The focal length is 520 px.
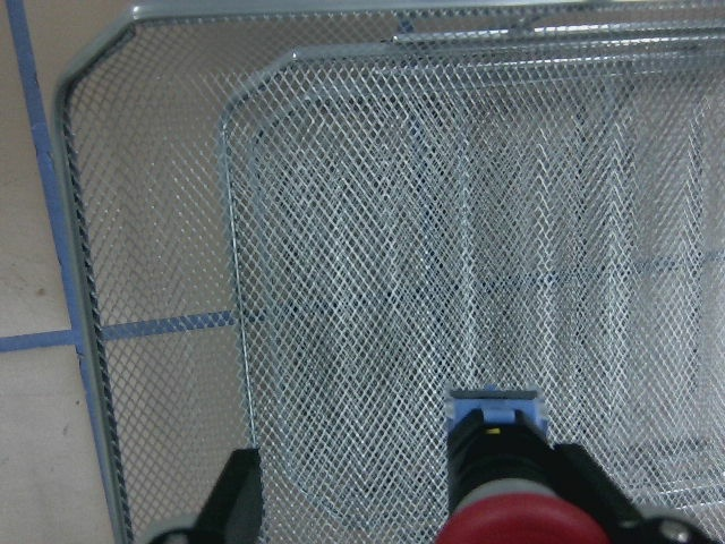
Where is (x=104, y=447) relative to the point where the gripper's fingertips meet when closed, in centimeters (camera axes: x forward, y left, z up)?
(4.9, 11.6, -1.1)

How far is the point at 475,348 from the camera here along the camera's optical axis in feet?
1.181

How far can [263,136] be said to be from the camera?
0.326 meters

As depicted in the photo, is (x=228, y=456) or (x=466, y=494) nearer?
(x=466, y=494)

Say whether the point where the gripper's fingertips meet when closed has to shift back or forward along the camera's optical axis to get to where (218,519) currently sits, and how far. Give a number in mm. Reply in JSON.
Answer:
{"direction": "back", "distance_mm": 48}

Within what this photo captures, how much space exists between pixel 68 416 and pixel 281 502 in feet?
0.512

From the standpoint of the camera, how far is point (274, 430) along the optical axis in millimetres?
360

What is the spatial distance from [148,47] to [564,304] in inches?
11.71

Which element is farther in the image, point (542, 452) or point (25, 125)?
point (25, 125)

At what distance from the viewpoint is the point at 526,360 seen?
365 millimetres

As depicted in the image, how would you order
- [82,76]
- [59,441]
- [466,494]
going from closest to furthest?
[466,494] < [82,76] < [59,441]

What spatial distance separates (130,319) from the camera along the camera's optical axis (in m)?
0.348

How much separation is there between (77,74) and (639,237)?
340 millimetres

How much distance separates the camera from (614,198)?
13.85 inches

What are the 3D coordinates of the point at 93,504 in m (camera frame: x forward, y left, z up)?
(0.365, 0.193, -0.166)

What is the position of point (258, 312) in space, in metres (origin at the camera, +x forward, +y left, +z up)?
(0.350, 0.074, -0.029)

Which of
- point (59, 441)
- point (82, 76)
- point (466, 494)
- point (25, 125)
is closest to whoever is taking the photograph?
point (466, 494)

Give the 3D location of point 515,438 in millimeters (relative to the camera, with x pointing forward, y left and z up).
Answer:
(155, -44, -50)

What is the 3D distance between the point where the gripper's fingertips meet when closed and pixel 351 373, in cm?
19.6

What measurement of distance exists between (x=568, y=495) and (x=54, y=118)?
0.196 m

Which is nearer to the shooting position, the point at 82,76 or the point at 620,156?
the point at 82,76

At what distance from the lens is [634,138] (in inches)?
13.55

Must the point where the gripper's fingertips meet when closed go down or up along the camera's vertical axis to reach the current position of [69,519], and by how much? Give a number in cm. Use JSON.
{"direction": "down", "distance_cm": 11.6}

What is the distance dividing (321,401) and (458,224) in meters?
0.151

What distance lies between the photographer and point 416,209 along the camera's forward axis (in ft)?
1.116

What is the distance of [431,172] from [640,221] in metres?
0.149

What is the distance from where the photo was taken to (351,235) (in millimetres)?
340
